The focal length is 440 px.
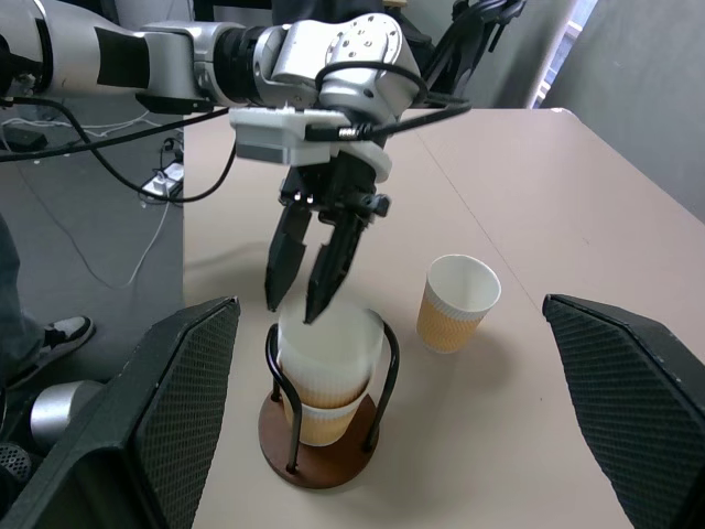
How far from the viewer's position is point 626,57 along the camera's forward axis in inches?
46.01

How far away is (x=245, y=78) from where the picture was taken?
1.136 ft

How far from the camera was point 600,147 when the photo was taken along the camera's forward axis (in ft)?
2.757

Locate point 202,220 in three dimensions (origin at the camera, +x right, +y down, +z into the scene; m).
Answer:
(-0.176, -0.054, 0.535)

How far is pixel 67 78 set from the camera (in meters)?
0.304

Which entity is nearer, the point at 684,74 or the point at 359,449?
the point at 359,449

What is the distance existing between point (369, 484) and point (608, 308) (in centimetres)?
31.2

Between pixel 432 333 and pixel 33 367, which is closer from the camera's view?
pixel 432 333

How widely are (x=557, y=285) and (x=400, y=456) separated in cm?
31.3

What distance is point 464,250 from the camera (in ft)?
1.866

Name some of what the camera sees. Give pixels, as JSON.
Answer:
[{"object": "wire holder", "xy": [327, 453]}]

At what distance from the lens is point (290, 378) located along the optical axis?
0.942 feet

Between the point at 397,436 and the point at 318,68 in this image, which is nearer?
the point at 318,68

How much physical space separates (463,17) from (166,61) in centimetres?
92.8

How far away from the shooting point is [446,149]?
0.747 meters

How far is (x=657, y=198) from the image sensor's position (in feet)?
2.424

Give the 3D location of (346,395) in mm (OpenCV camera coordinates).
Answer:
(0, 86, 293)

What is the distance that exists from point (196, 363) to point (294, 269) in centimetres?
23.1
